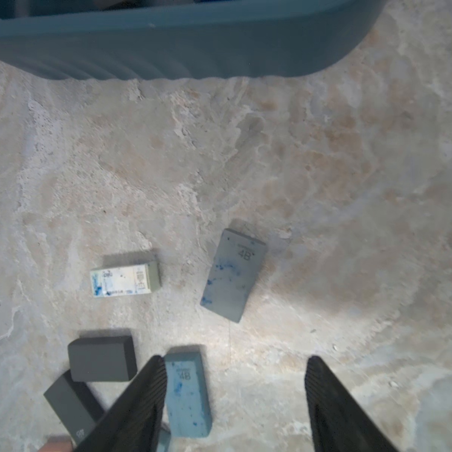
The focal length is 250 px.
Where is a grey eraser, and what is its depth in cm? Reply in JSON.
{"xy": [232, 276], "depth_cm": 14.1}
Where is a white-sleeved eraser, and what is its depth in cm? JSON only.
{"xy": [125, 280], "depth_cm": 15.4}
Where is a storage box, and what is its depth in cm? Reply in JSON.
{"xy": [166, 51], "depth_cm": 10.5}
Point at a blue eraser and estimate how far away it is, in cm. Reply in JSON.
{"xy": [187, 393], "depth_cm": 15.1}
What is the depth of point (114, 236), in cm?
16.8
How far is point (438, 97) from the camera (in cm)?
12.2
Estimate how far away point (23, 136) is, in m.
0.180
